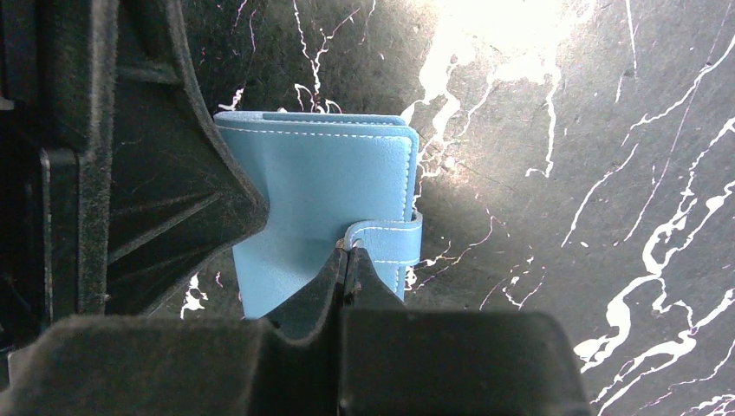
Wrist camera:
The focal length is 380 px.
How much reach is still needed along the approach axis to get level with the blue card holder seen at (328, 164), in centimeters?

2 cm.

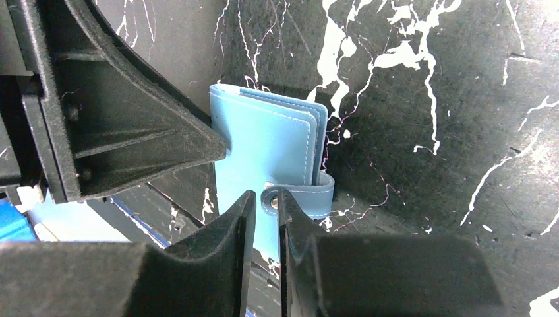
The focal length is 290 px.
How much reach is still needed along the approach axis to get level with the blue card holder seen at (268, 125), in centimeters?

3 cm.

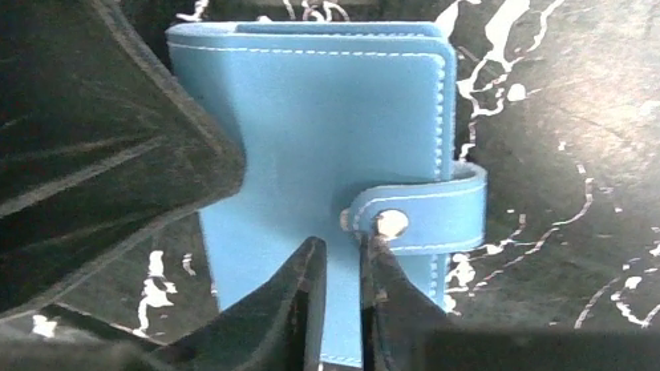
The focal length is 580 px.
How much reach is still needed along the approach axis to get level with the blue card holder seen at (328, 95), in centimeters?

3 cm.

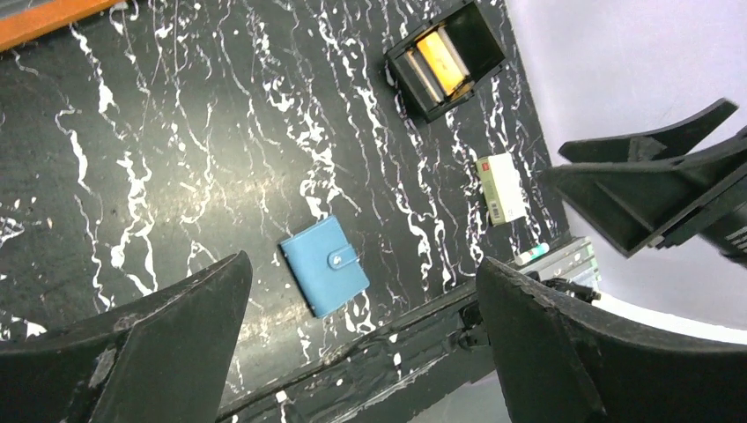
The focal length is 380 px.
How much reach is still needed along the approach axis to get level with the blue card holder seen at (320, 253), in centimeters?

18 cm.

